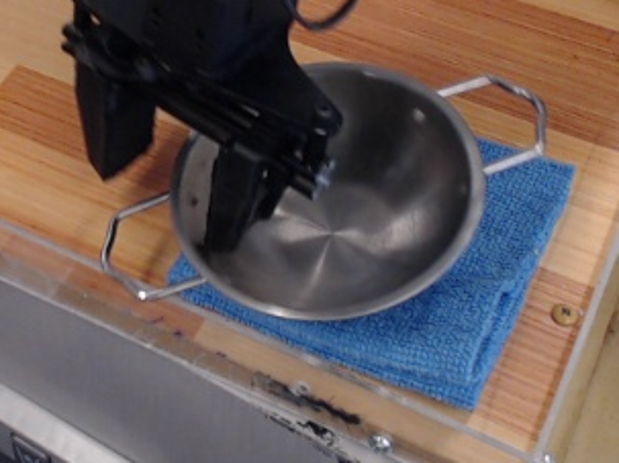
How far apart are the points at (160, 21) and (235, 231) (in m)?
0.072
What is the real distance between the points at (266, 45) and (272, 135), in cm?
3.0
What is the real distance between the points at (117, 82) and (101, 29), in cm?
1.8
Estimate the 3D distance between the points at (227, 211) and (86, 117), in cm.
5.9
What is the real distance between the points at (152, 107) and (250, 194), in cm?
6.5
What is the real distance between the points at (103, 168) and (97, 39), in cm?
4.8
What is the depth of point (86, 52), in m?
0.394
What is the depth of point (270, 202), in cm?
40.5
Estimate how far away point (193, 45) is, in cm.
36.1
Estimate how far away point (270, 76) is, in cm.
36.8
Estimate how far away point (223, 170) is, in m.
0.374
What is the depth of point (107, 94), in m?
0.396
